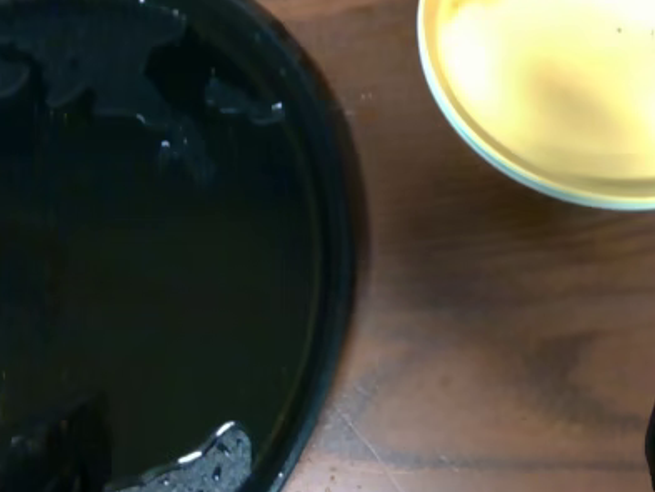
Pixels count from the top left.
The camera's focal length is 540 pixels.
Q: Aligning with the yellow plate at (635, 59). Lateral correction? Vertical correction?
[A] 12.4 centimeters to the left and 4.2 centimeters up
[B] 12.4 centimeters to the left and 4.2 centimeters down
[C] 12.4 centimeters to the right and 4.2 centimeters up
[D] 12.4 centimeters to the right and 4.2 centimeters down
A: [C] 12.4 centimeters to the right and 4.2 centimeters up
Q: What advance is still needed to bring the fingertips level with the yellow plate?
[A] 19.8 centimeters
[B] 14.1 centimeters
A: [A] 19.8 centimeters
